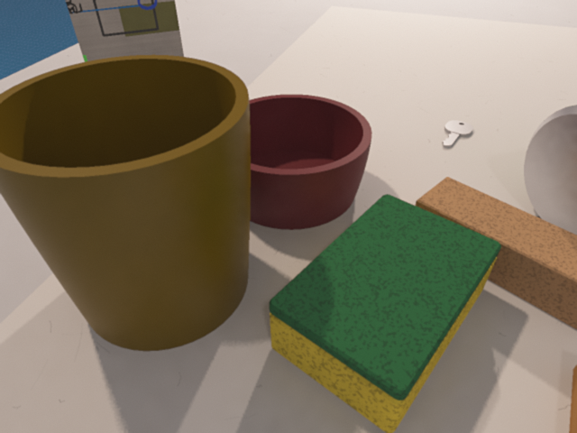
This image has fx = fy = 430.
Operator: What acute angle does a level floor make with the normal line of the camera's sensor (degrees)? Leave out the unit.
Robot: 40
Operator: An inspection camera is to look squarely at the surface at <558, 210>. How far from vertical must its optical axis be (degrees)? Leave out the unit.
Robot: 90
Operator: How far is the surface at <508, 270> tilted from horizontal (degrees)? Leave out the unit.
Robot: 90
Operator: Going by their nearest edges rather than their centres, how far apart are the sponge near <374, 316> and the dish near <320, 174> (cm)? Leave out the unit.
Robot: 2.2
